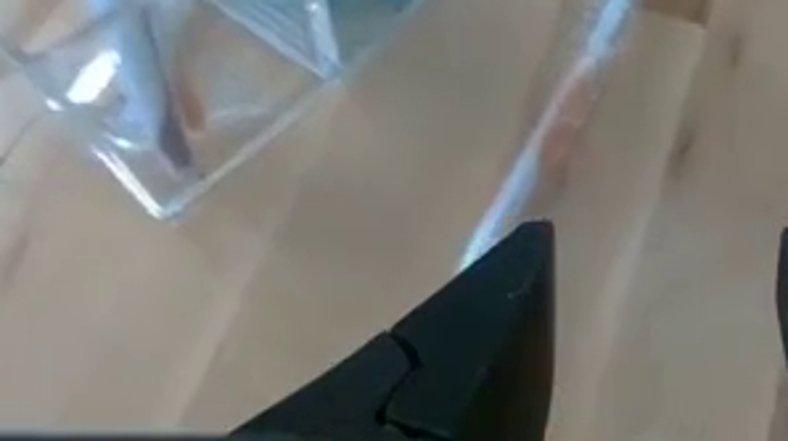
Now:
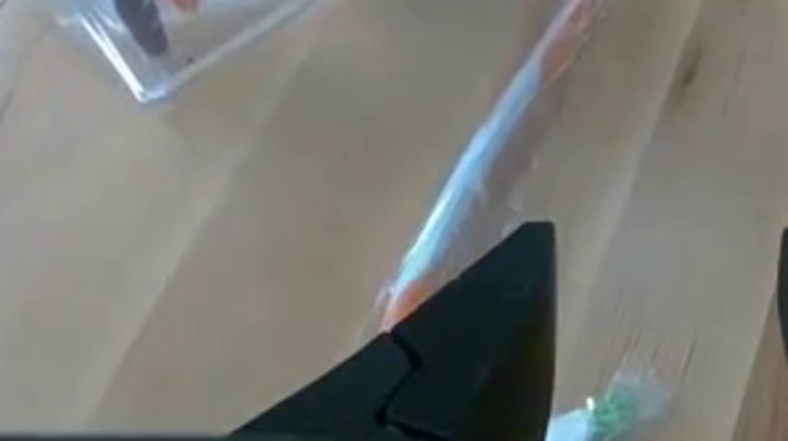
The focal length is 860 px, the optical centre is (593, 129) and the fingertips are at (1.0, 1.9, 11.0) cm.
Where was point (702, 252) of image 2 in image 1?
[711, 317]
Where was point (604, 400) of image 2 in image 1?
out of view
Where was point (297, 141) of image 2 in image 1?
[312, 242]
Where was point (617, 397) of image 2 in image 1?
out of view
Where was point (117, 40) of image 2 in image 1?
[130, 162]
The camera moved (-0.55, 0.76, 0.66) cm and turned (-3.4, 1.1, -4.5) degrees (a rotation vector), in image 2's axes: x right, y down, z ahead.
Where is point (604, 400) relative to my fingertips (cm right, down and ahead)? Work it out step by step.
In image 1: out of view, so can't triangulate
Depth ≈ 20.3 cm
Right of the camera = (x − centre x) × depth / focal length = (604 − 593) × 20.3 / 860 = 0.3 cm
Down from the camera = (y − centre y) × depth / focal length = (400 − 129) × 20.3 / 860 = 6.4 cm
From the fingertips = (right, down, depth) − fingertips = (0.3, 6.4, 20.3) − (1.0, 1.9, 11.0) = (-0.7, 4.5, 9.3) cm
Between the fingers? no
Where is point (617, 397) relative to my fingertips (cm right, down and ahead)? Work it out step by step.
In image 1: out of view, so can't triangulate
Depth ≈ 20.4 cm
Right of the camera = (x − centre x) × depth / focal length = (617 − 593) × 20.4 / 860 = 0.6 cm
Down from the camera = (y − centre y) × depth / focal length = (397 − 129) × 20.4 / 860 = 6.4 cm
From the fingertips = (right, down, depth) − fingertips = (0.6, 6.4, 20.4) − (1.0, 1.9, 11.0) = (-0.4, 4.5, 9.4) cm
Between the fingers? no
